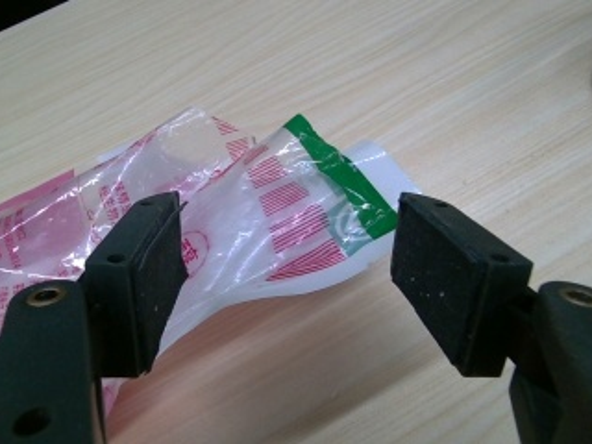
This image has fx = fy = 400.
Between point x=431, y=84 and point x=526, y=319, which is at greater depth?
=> point x=431, y=84
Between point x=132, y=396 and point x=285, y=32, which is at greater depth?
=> point x=285, y=32
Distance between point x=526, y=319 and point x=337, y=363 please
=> around 3.7 inches
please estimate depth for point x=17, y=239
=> around 6.0 inches
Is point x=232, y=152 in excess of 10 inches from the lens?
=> no
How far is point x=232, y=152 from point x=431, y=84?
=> around 5.4 inches
